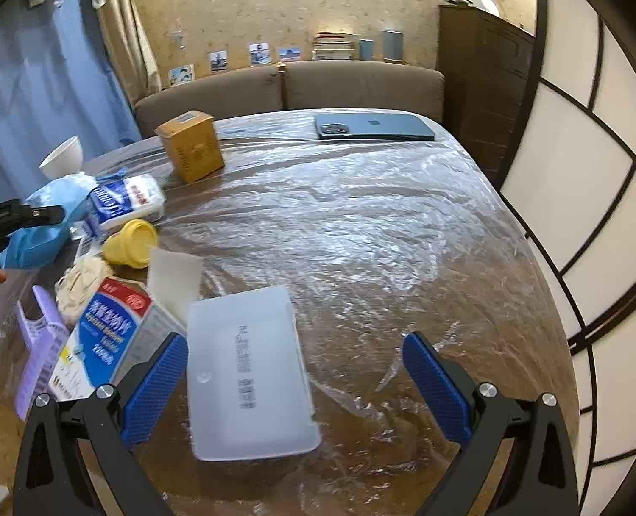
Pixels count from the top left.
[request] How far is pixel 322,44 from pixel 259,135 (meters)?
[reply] ~1.343 m.
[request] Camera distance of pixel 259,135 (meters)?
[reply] ~0.263 m.
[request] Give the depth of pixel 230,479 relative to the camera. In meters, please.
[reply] ~0.081 m.
